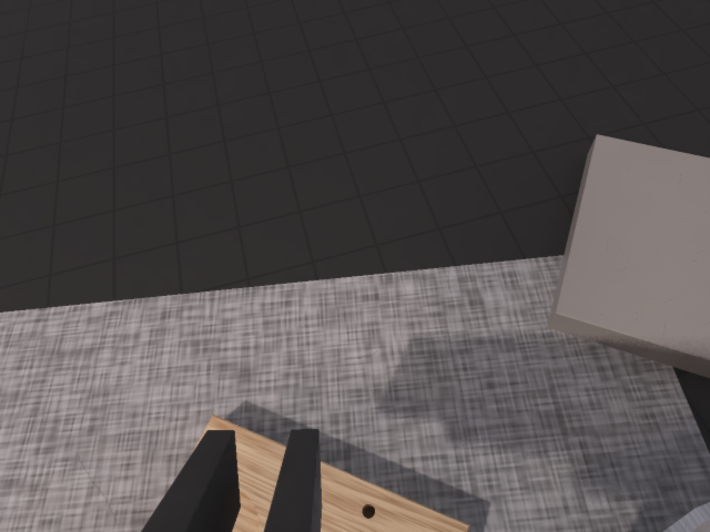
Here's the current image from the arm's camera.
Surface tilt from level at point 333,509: 0 deg
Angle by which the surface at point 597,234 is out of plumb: 90 deg
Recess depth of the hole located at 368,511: 8 mm
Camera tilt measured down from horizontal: 59 deg
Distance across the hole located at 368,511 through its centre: 4 mm
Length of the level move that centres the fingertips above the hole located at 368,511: 25 mm
